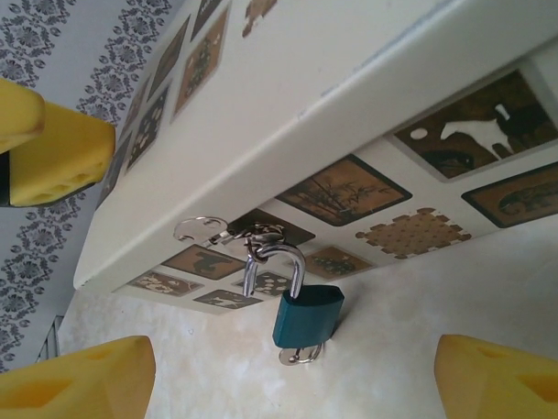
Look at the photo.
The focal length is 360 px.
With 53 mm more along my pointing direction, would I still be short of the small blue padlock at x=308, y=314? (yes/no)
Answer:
No.
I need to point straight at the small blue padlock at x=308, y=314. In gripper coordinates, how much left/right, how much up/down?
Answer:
5 mm to the right, 20 mm down.
